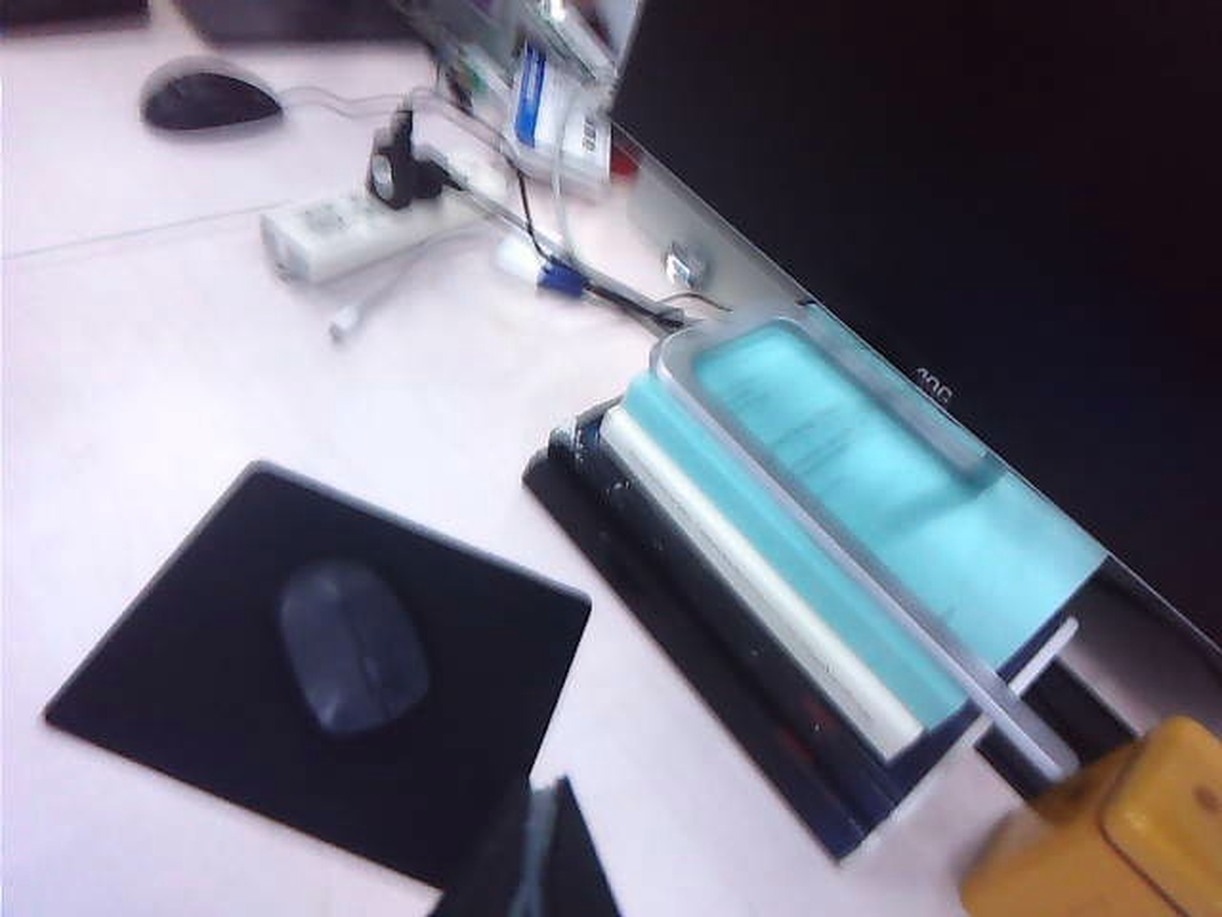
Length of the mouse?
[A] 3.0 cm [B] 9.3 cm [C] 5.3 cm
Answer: [B] 9.3 cm
